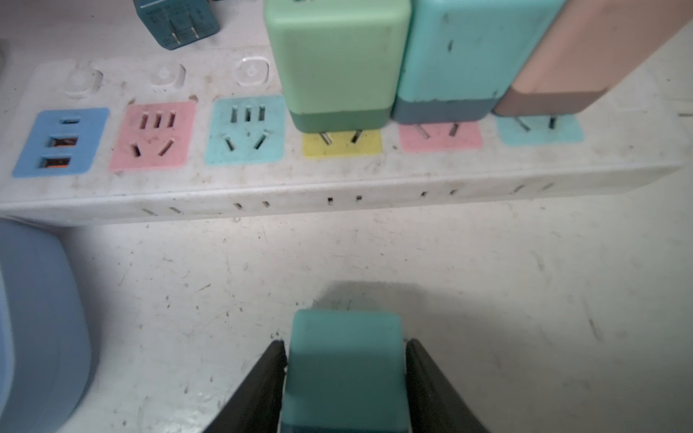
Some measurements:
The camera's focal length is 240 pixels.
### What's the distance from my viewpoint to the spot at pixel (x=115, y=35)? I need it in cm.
17.6 cm

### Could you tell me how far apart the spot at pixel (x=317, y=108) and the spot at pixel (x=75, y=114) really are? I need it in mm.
119 mm

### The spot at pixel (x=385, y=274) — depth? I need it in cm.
11.6 cm

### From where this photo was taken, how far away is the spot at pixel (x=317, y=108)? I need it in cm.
9.1 cm

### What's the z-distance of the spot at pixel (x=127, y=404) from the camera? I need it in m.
0.102 m

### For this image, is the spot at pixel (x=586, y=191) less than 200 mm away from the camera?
yes

